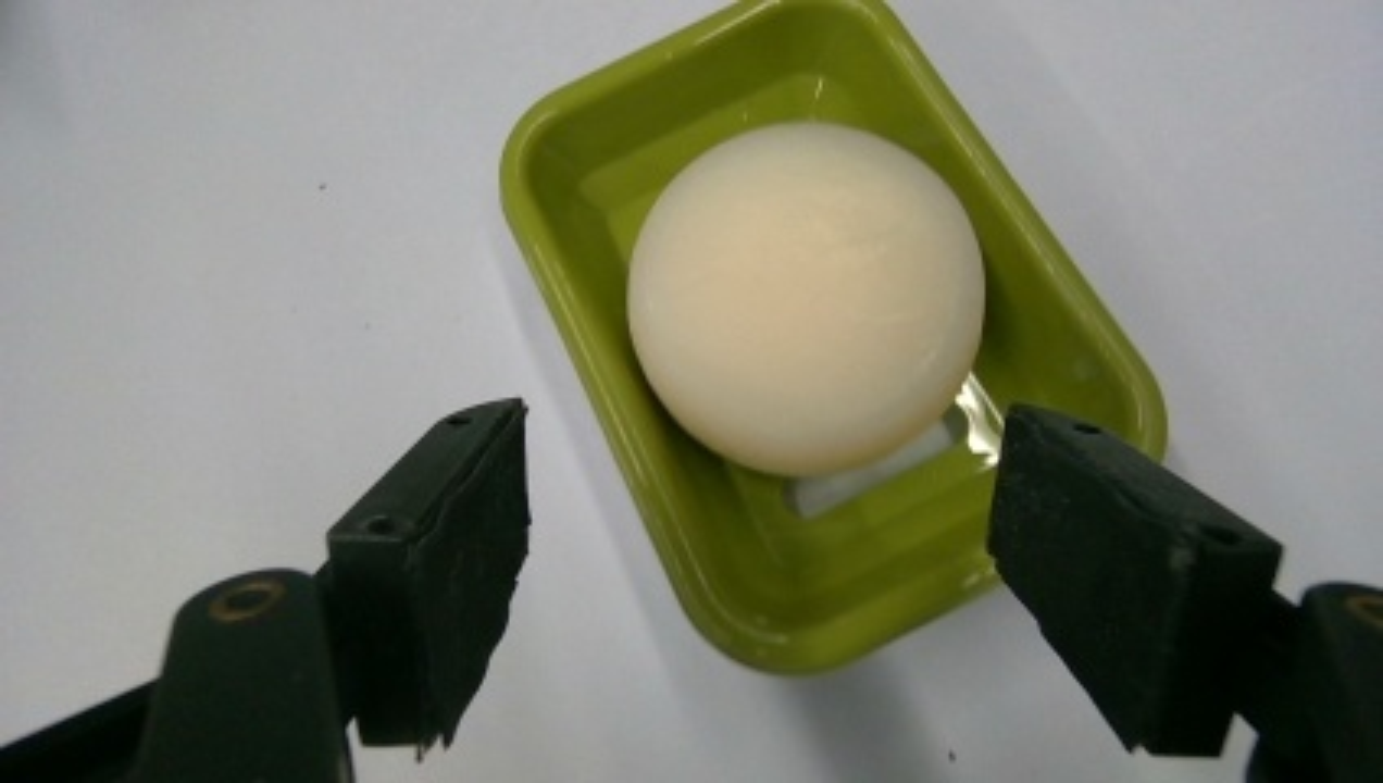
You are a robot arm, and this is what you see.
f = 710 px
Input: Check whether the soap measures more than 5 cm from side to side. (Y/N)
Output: Y
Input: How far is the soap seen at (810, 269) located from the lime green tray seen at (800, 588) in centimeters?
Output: Looks like 6.4 cm.
